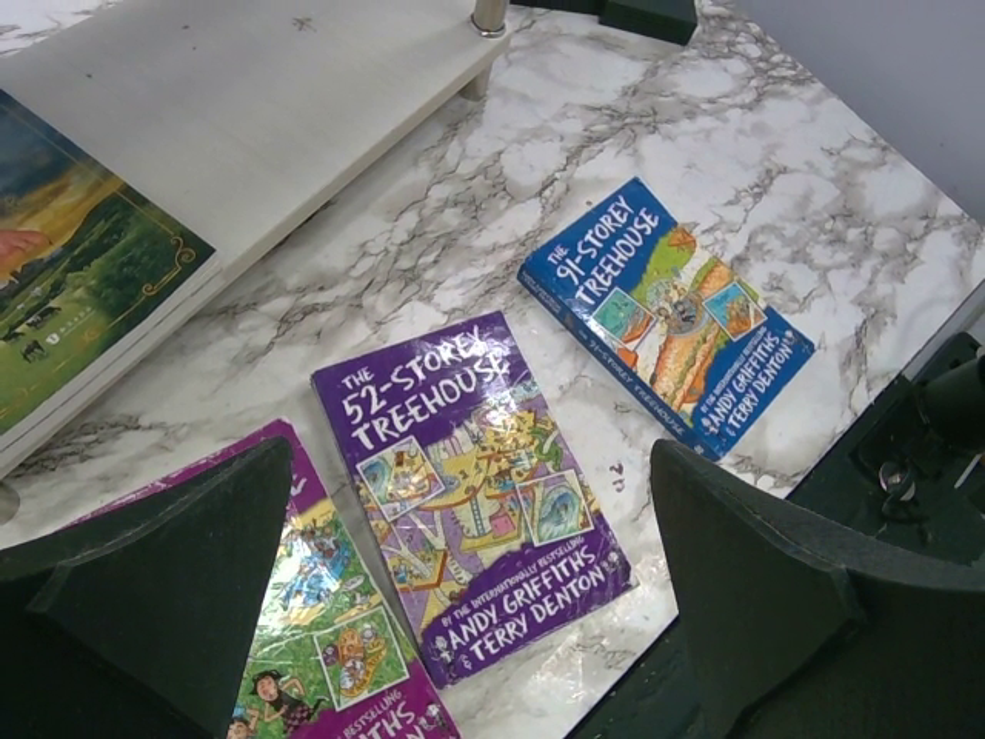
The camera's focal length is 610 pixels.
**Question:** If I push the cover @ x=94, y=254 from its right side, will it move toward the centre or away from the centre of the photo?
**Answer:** away from the centre

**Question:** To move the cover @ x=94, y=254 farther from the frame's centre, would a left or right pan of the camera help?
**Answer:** right

